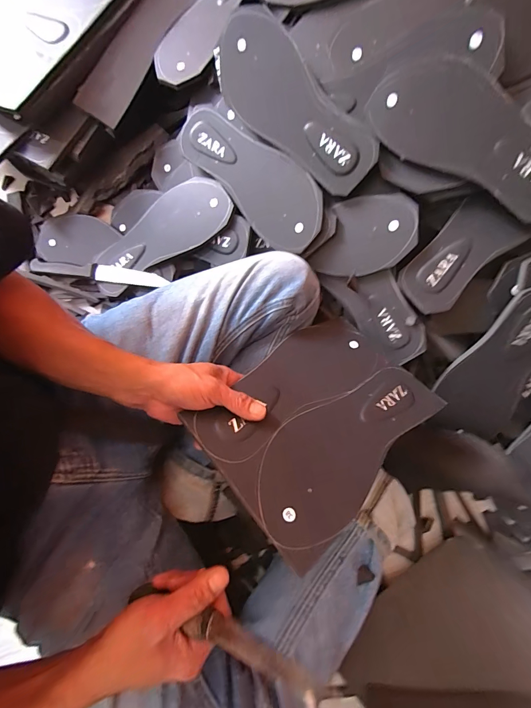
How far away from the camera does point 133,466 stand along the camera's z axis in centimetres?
40.4

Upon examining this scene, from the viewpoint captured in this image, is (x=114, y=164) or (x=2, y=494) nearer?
(x=2, y=494)

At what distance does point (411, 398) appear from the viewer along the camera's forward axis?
0.387m

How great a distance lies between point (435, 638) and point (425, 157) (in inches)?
23.60

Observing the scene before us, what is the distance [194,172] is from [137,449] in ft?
1.292

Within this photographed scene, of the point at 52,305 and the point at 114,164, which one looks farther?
the point at 114,164

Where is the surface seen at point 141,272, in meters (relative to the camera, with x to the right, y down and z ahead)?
(-0.191, -0.129, 0.507)

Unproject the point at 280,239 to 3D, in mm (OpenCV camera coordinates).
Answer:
(22, -162, 453)

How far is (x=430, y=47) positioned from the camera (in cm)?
33.8

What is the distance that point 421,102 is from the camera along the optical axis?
0.360 m

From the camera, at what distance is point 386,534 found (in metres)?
0.422

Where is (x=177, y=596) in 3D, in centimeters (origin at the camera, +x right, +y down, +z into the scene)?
(-7.1, 19.6, 28.3)

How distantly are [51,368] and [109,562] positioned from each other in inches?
8.65

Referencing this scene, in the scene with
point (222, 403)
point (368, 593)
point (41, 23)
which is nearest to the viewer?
point (222, 403)

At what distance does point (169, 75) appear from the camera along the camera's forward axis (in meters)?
0.450

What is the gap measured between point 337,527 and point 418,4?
557 mm

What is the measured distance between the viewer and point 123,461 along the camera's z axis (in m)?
0.400

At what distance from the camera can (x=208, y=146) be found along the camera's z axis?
458 millimetres

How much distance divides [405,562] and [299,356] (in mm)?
346

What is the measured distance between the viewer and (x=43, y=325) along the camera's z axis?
0.316 m

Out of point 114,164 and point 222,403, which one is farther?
point 114,164

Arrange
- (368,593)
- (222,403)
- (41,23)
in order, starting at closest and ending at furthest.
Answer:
(222,403)
(368,593)
(41,23)

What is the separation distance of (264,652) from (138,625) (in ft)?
0.332
